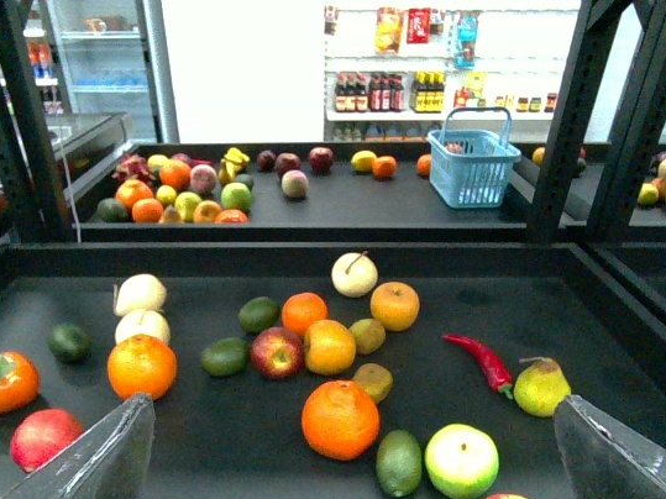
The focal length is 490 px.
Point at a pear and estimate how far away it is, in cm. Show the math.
Pixel: (543, 384)
Opposite edges: (523, 411), (559, 365)
Size in the image = sqrt((559 - 523)^2 + (411 - 365)^2) = 58 px
Real size: about 8.1 cm
Depth = focal length * real size / size in the image = 490 * 8.1 / 58 = 68.4 cm
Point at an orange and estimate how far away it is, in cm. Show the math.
Pixel: (339, 419)
Opposite edges: (312, 393), (368, 449)
Size in the image = sqrt((368 - 312)^2 + (449 - 393)^2) = 79 px
Real size: about 9.8 cm
Depth = focal length * real size / size in the image = 490 * 9.8 / 79 = 60.8 cm
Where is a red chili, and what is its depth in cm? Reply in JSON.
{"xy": [478, 358], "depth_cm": 79.0}
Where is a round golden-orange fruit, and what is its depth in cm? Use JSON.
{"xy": [331, 347], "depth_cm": 75.4}
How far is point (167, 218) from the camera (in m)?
1.23
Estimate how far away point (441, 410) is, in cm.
70.2
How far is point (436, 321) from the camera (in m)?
0.90
